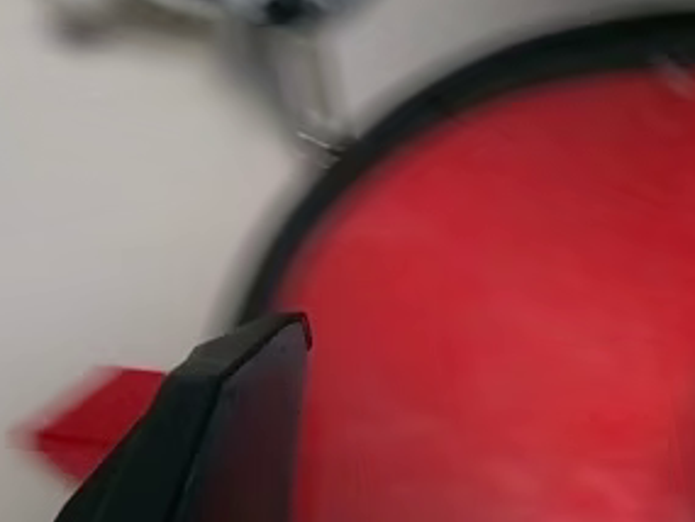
How far does the spot at 91,367 sit from the spot at 598,157, in millimeters? Digits only.

88

How far does the spot at 267,140 sit from the spot at 649,340, in millimeters? Digits only.

78

How far does the spot at 345,123 sit from the spot at 513,130, in millimeters? Digits only.

34

